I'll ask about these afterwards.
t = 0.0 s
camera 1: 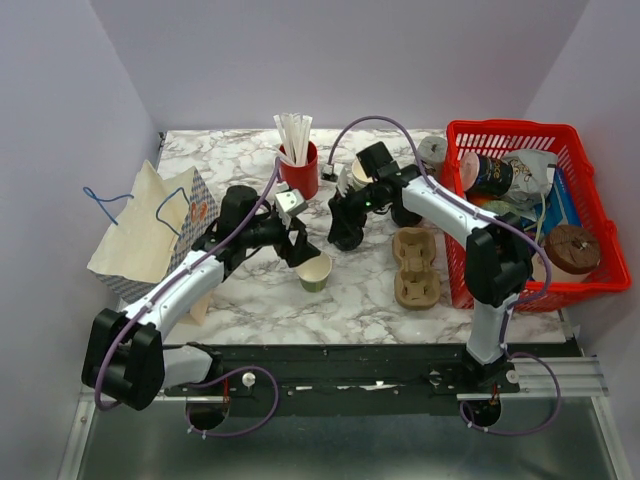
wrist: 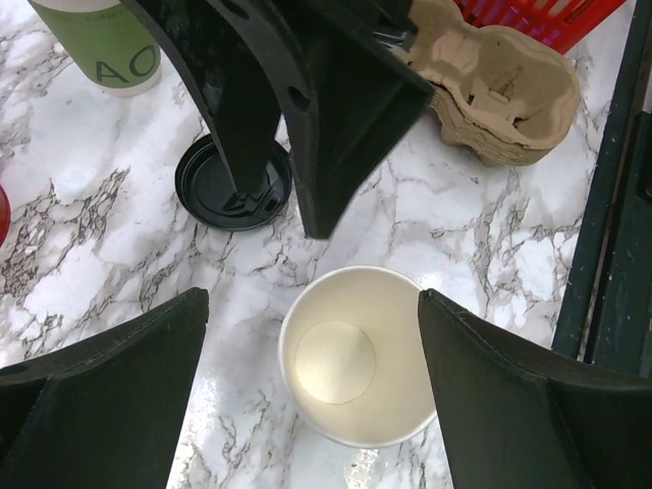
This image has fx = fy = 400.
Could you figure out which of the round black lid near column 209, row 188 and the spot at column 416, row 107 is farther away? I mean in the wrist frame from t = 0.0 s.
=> In terms of distance to the camera, between the round black lid near column 209, row 188 and the spot at column 416, row 107 the larger belongs to the round black lid near column 209, row 188.
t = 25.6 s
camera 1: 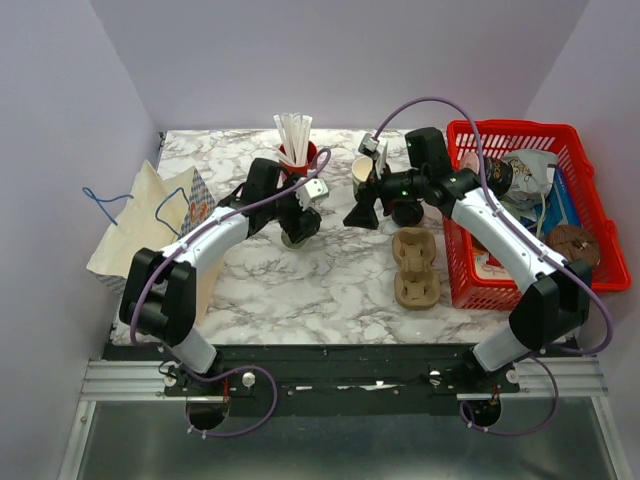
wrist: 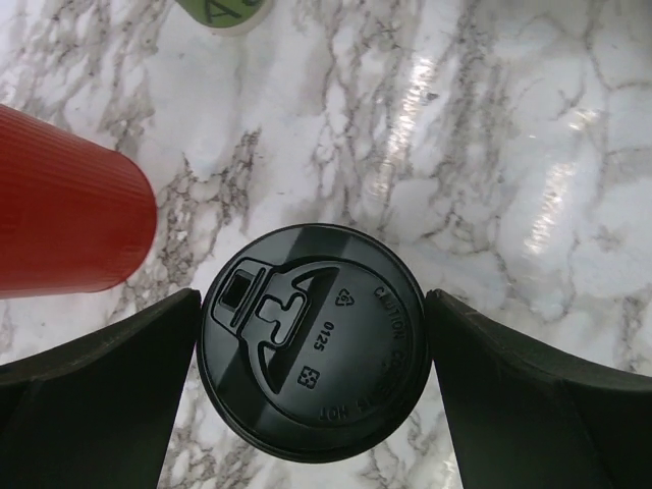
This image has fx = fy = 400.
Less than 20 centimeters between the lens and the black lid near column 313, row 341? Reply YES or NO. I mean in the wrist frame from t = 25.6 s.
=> YES
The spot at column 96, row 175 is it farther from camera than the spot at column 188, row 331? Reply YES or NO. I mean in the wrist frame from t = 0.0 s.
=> YES
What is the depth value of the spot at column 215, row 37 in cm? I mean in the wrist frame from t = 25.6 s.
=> Relative to the camera, the spot at column 215, row 37 sits at a depth of 28.4 centimeters.
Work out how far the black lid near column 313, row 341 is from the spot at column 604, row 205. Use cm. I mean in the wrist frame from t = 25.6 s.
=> A string stretched from the black lid near column 313, row 341 to the spot at column 604, row 205 would measure 21.6 centimeters.
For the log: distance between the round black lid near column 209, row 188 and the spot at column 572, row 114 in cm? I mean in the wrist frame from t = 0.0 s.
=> The real-world distance between the round black lid near column 209, row 188 and the spot at column 572, row 114 is approximately 29.8 centimeters.
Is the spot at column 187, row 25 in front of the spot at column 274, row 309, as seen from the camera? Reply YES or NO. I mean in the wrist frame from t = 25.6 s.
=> NO
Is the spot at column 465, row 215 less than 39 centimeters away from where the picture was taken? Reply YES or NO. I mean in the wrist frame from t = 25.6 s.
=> YES
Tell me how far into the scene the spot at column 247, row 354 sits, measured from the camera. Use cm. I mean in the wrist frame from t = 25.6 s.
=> From where the picture was taken, the spot at column 247, row 354 is about 13.4 centimeters away.
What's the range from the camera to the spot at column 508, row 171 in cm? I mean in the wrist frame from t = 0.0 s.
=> The spot at column 508, row 171 lies at roughly 37.7 centimeters from the camera.
